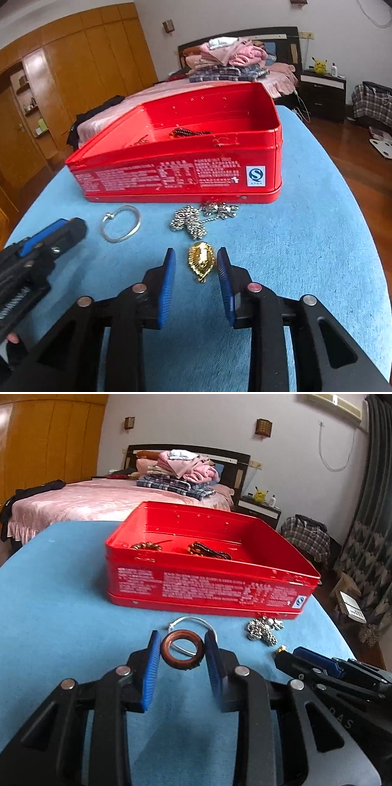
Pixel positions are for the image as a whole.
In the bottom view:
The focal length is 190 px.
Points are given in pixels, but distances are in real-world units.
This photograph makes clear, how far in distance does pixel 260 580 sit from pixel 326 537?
7.131 ft

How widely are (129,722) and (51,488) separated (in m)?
1.93

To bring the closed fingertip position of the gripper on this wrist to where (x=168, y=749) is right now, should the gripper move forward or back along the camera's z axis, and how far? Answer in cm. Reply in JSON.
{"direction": "back", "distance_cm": 4.2}

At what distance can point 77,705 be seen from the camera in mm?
50

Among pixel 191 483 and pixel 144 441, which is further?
pixel 144 441

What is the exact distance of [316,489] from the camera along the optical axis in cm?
167.6

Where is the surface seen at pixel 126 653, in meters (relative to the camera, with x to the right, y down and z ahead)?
(-0.058, 0.054, 0.143)

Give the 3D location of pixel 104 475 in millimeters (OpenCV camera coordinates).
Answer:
(-1674, -2164, 2676)

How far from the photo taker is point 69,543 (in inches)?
10.98

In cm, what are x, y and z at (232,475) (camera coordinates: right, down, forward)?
(47.4, -143.2, 197.6)

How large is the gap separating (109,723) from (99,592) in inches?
7.01

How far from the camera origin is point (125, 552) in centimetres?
14.8

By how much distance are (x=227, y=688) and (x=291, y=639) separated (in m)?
0.16

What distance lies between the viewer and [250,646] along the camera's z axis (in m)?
0.17

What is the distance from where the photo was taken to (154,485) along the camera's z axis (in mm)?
1267

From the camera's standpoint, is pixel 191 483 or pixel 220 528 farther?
pixel 191 483

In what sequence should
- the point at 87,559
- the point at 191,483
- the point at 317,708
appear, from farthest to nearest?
the point at 191,483, the point at 87,559, the point at 317,708

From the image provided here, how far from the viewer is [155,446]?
6.941ft

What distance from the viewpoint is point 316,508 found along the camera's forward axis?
1.78 m

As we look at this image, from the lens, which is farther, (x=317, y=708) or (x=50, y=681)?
(x=50, y=681)

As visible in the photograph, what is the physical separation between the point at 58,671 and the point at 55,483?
76.60 inches

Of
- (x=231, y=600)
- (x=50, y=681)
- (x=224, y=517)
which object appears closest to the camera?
(x=50, y=681)

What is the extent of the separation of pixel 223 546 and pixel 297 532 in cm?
188.9

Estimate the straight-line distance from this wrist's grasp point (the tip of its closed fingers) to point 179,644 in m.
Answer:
0.04

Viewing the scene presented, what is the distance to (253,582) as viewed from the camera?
179mm

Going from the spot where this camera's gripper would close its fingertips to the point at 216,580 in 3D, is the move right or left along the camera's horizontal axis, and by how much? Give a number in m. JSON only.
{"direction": "right", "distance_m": 0.029}

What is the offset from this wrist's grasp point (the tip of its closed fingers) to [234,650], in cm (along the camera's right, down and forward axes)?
(4.6, 2.1, 3.8)
